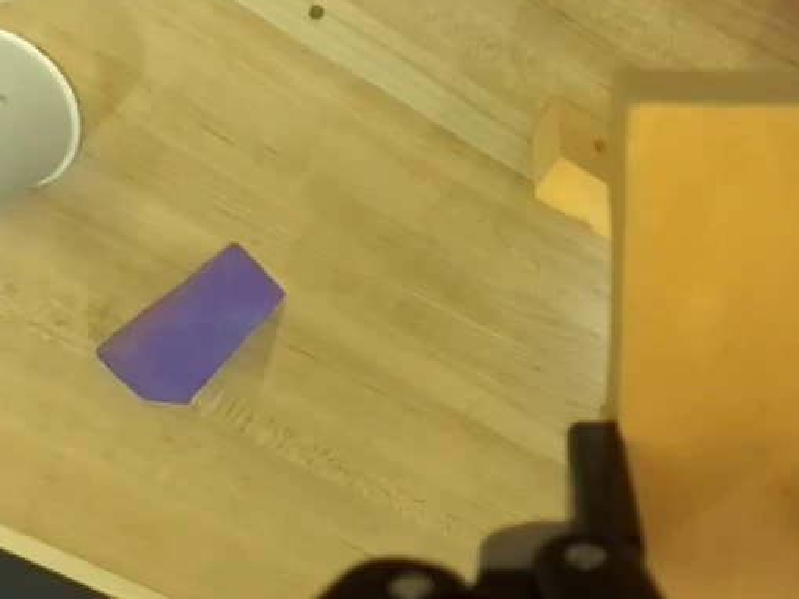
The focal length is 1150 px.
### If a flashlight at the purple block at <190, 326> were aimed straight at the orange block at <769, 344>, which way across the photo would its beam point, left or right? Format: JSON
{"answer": "right"}

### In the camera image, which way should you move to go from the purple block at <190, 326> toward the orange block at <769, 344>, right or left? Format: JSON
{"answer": "right"}

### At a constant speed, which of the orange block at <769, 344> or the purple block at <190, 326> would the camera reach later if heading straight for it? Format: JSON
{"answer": "the purple block"}

